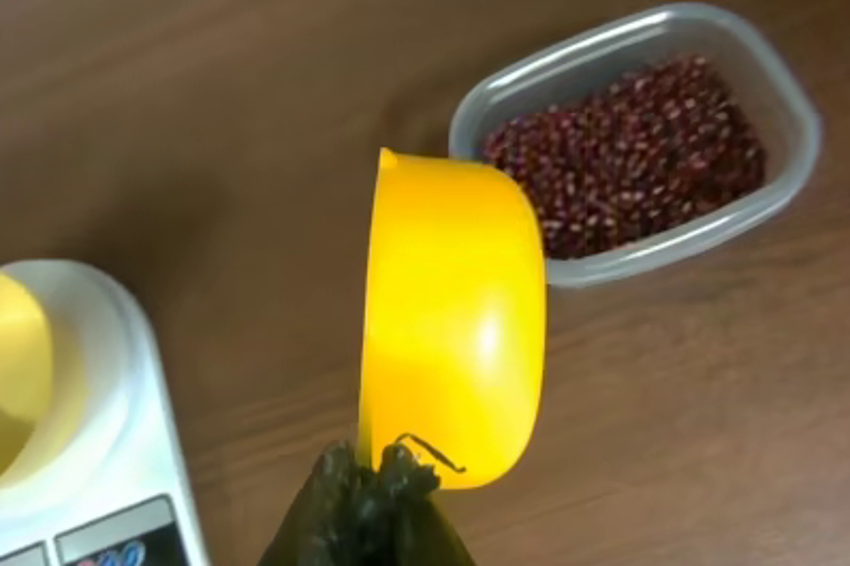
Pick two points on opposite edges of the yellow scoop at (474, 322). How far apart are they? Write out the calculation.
Real size ≈ 2.6 cm
Opposite edges: (365, 316), (544, 326)
Size in the image = √((544 - 365)² + (326 - 316)²) = 179 px
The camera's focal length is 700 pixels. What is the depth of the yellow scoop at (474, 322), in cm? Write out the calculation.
Depth = focal length · real size / size in the image = 700 · 2.6 / 179 = 10.2 cm
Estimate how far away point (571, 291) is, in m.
0.38
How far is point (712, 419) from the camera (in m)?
0.34
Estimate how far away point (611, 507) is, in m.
0.34
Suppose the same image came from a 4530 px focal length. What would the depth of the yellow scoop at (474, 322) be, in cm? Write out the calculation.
Depth = focal length · real size / size in the image = 4530 · 2.6 / 179 = 65.8 cm
